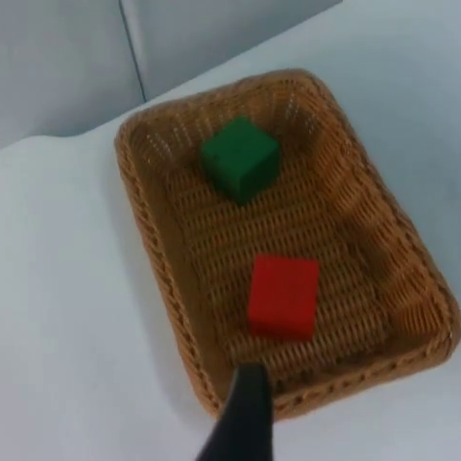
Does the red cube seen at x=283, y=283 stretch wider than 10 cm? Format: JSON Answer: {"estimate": false}
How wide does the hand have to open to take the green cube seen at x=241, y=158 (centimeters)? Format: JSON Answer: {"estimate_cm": 6.5}
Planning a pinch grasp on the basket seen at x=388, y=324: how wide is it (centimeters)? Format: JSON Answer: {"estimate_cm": 19.4}
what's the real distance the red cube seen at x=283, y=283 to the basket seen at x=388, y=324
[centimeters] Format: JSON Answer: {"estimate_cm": 9.8}
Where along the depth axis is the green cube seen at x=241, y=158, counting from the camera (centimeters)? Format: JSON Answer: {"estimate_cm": 49.5}
